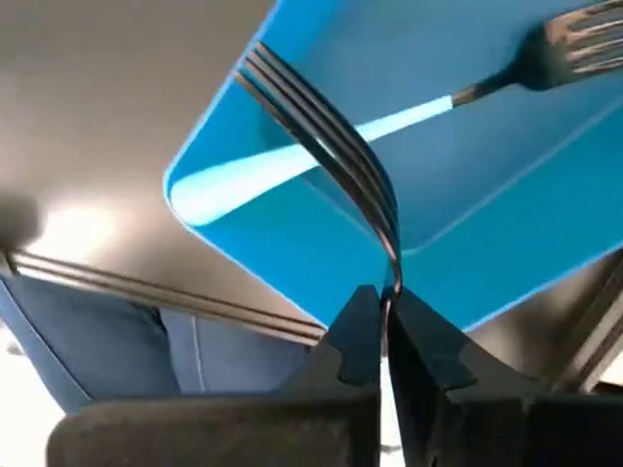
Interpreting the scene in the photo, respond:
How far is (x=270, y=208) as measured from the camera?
194mm

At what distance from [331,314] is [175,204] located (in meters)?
0.077

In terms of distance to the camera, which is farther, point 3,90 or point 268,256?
point 3,90

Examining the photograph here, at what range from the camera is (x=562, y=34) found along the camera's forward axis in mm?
146

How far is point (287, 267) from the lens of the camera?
18.2 centimetres

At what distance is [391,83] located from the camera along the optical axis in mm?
179

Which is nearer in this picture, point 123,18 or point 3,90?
point 123,18

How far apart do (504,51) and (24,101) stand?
24.4 centimetres

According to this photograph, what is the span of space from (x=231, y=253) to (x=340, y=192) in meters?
0.071

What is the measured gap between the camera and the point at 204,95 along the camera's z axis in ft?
0.684

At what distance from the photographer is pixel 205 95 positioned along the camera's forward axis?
8.20 inches

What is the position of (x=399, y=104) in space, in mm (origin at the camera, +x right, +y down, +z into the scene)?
(39, -57, 184)

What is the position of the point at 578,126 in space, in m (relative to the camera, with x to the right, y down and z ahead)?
(0.112, -0.045, 0.168)

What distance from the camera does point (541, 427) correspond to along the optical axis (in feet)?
0.120

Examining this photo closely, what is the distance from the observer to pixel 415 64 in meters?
0.172

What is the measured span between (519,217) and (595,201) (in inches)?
1.26

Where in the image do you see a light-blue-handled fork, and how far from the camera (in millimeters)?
[453,96], 149 millimeters

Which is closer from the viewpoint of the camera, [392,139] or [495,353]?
[392,139]
